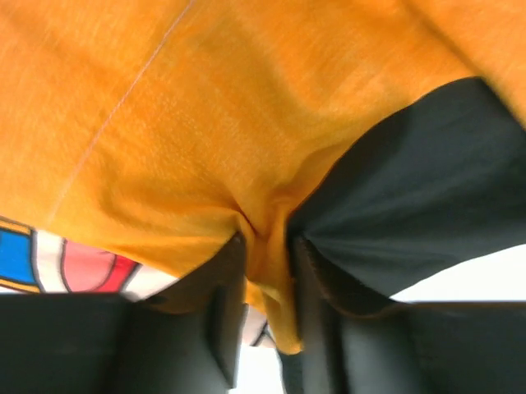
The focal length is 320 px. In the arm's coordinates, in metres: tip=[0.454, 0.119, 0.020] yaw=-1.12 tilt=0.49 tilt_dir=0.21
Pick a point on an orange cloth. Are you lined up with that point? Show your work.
Orange cloth: pixel (205, 107)
Where the gripper would land: (269, 238)
Offset right in the image ~ -0.024 m
Offset up in the image ~ 0.061 m
Image right, in the arm's axes = (cos(yaw), sin(yaw)) = (cos(-1.12), sin(-1.12)) = (0.436, -0.900)
Image up, in the arm's axes = (-sin(yaw), cos(yaw)) = (0.900, 0.436)
Move = offset right * image right + offset up * image up = -0.024 * (0.436, -0.900) + 0.061 * (0.900, 0.436) = (0.044, 0.048) m
Target = tip + move = (0.454, 0.119) + (0.044, 0.048) = (0.498, 0.167) m
Distance to move = sqrt(0.044**2 + 0.048**2) = 0.065 m
Lined up (within 0.02 m)? 0.065 >= 0.02, so no
